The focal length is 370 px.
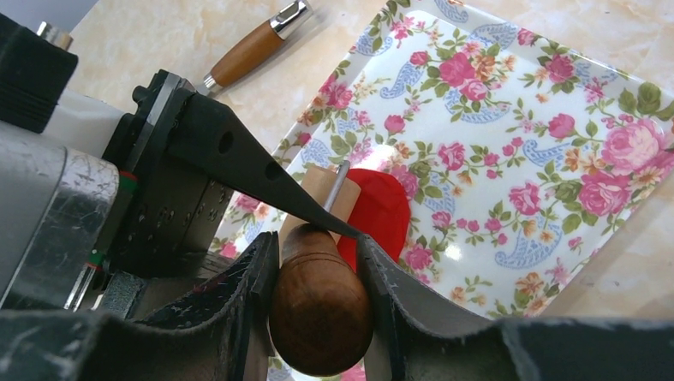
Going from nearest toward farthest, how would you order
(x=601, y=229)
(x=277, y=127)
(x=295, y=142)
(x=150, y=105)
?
(x=150, y=105) < (x=601, y=229) < (x=295, y=142) < (x=277, y=127)

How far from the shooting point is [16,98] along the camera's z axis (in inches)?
2.38

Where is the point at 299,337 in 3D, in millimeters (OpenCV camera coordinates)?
(-10, 38, 94)

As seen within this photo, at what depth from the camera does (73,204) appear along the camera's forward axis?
6.2 cm

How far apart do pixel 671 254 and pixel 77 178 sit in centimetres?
26.4

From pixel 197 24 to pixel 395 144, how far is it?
284mm

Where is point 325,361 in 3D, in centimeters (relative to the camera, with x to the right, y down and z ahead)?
(-0.3, 4.4, 9.4)

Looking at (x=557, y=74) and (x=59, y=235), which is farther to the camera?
(x=557, y=74)

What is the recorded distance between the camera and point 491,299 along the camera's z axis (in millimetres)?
228

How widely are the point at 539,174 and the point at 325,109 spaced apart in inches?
6.44

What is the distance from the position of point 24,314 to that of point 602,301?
252 mm

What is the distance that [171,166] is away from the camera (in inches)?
4.72

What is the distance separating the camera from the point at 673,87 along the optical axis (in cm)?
21.4

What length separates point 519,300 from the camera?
0.221 meters

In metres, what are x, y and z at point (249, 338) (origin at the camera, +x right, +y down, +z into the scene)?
(-0.020, 0.034, 0.084)

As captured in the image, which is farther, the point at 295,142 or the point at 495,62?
the point at 295,142

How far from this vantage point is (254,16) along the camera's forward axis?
371 mm

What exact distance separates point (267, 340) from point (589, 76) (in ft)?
0.778

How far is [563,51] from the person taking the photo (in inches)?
8.96

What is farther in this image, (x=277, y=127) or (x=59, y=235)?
(x=277, y=127)

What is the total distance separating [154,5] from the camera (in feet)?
1.481

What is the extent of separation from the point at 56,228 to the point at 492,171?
9.24 inches

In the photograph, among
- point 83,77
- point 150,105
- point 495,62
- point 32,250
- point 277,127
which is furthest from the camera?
point 83,77
